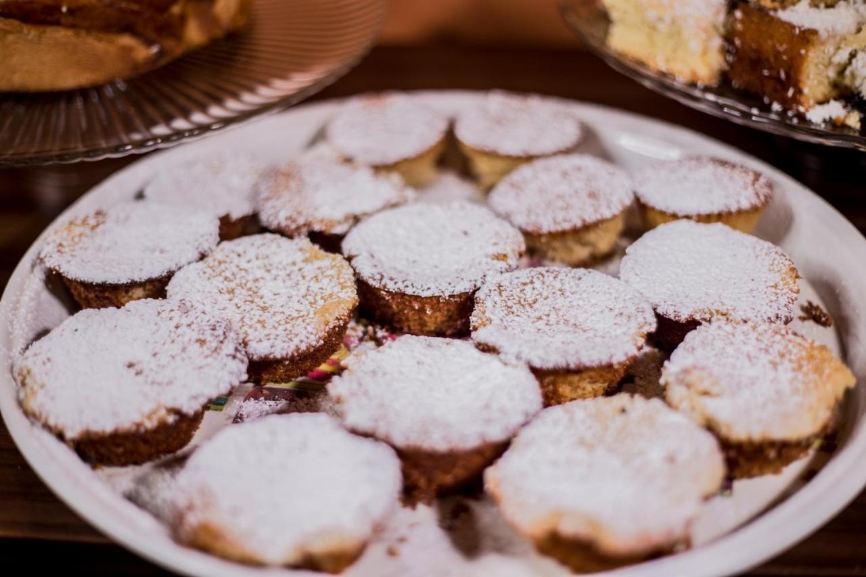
Measure the mini cake at (605, 481) for me, longest side. Answer in mm.
Answer: ~68 mm
